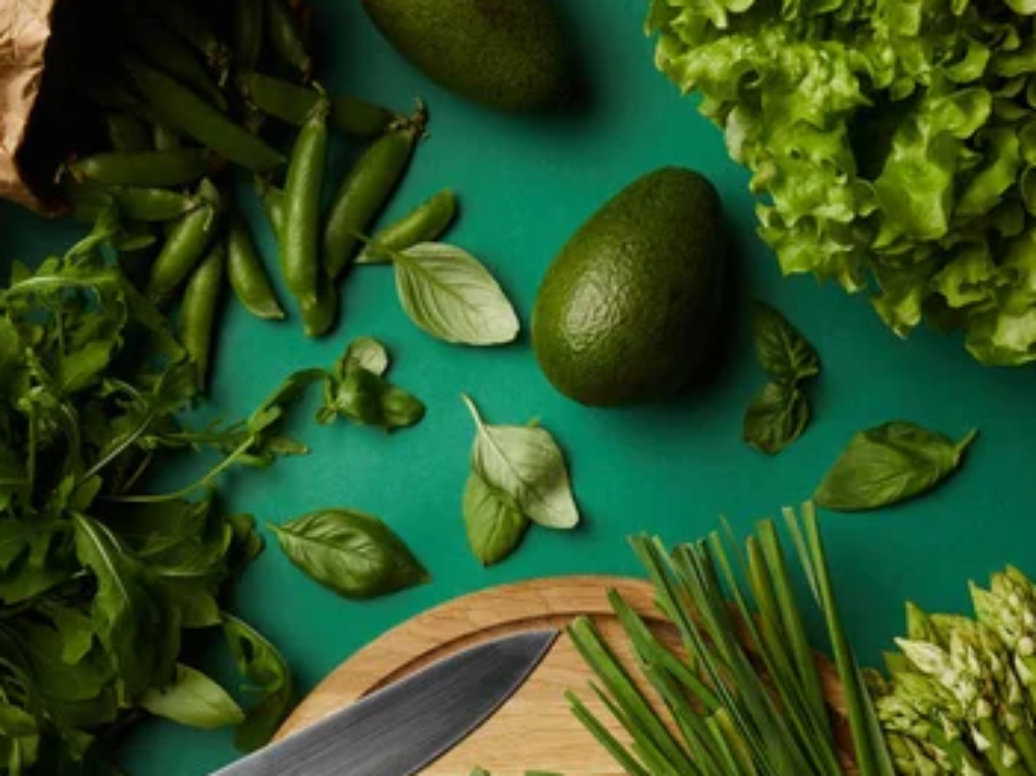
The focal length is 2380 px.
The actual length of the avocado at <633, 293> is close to 9 cm.
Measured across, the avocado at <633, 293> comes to 6 cm.
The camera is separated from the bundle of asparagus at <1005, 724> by 88 cm.
